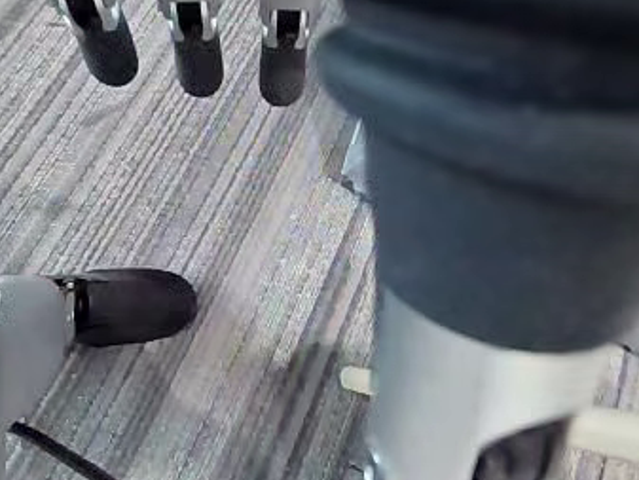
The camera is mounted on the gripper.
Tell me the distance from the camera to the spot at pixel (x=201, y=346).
584 millimetres
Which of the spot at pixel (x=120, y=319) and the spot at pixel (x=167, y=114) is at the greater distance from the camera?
the spot at pixel (x=167, y=114)
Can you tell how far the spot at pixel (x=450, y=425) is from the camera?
78 millimetres
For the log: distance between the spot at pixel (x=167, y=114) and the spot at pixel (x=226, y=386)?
291 millimetres
